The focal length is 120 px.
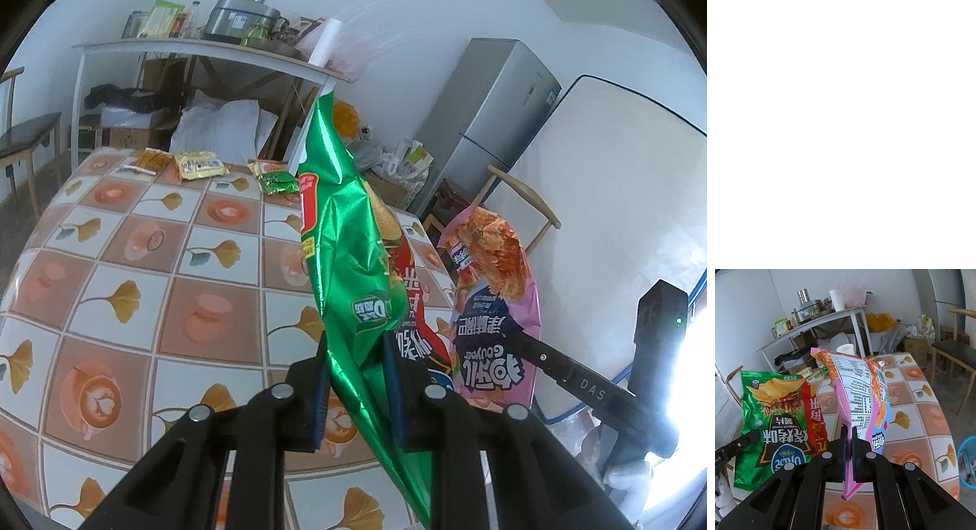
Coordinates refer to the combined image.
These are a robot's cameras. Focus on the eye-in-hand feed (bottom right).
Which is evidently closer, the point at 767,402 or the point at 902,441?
the point at 767,402

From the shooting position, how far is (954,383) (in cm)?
81.3

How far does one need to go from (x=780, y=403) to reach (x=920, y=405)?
0.293 meters

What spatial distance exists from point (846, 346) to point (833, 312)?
0.507 metres

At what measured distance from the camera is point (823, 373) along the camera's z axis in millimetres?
477

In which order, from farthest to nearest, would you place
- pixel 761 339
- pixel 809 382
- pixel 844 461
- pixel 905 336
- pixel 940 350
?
pixel 761 339 → pixel 905 336 → pixel 940 350 → pixel 809 382 → pixel 844 461

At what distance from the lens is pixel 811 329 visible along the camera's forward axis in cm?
189.7

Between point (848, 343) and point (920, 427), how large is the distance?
140.7 cm

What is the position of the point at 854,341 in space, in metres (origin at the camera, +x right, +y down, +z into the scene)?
(0.102, -0.711, 1.400)

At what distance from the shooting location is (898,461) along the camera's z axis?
0.180 m

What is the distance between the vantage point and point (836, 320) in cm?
164.6

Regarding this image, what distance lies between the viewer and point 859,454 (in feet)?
0.257

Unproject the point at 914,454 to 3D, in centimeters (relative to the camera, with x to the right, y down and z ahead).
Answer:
(12.0, 9.8, 17.8)

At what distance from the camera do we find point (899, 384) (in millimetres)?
335

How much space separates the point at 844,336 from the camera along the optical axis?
136.4 centimetres

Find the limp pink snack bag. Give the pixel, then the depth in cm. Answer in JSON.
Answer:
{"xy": [859, 389], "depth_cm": 11.8}

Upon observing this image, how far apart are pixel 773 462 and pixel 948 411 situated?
0.995 m

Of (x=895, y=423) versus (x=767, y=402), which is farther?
(x=895, y=423)
